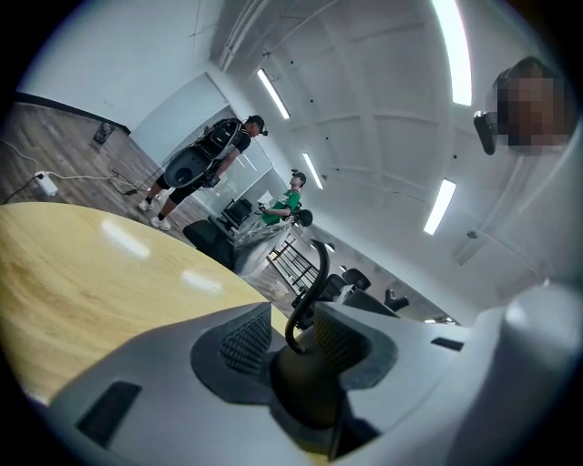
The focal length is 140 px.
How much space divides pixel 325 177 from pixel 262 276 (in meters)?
3.140

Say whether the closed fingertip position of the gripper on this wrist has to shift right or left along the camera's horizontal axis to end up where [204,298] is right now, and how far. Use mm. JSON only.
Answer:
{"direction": "left", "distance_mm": 163}

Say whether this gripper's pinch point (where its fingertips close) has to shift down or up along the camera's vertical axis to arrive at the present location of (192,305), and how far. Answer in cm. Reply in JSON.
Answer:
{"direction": "down", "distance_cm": 5.7}

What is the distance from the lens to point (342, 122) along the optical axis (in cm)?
276.0

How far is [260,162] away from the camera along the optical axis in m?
4.106

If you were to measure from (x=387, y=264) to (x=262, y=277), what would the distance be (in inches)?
128.35

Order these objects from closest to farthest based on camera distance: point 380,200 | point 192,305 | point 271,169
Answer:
point 192,305, point 380,200, point 271,169

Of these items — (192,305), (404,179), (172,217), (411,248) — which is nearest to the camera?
(192,305)

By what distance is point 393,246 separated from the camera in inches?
134.31

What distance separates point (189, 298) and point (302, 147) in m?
5.492

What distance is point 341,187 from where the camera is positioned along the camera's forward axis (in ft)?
15.461

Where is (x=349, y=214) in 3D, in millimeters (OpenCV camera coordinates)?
(1974, -698, 4605)

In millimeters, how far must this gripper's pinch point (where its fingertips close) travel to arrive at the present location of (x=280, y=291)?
2576

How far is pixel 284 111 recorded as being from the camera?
254.5 cm

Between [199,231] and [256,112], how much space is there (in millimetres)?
4281

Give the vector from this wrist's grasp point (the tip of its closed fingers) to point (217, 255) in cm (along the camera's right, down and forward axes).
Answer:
(-60.2, 11.3, 88.5)

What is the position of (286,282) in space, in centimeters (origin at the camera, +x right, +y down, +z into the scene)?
(-21.0, 155.7, 426.6)

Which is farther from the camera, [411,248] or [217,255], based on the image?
[411,248]

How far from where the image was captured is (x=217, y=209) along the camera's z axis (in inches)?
157.23

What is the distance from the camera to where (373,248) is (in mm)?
3677

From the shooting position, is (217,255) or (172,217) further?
(172,217)

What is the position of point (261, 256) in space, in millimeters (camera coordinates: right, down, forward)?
(-276, 196, 1196)

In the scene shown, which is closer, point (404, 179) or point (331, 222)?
point (404, 179)

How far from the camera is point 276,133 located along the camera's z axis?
12.691ft

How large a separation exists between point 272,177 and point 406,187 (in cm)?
401.5

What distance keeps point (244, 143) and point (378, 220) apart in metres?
4.242

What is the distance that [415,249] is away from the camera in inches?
119.74
